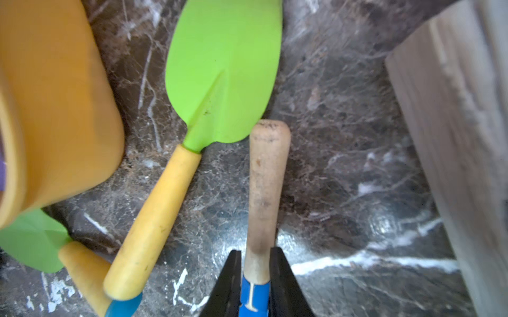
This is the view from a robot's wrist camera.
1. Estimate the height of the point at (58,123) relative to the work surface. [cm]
4.7 centimeters
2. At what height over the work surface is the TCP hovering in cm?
2.8 centimeters
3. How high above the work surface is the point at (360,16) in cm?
0.0 centimeters
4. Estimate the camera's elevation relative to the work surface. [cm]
11.2 centimeters
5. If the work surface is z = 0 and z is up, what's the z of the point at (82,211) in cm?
0.0 centimeters
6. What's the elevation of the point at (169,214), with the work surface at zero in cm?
2.0 centimeters
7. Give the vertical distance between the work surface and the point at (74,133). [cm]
4.0 centimeters
